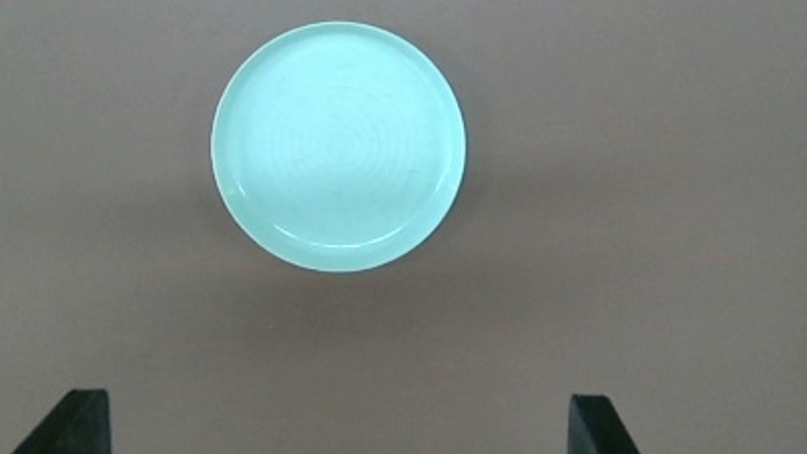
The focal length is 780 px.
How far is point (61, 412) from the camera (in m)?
0.14
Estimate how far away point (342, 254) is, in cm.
58.7
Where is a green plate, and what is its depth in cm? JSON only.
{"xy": [342, 145], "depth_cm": 58.4}
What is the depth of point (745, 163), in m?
0.60
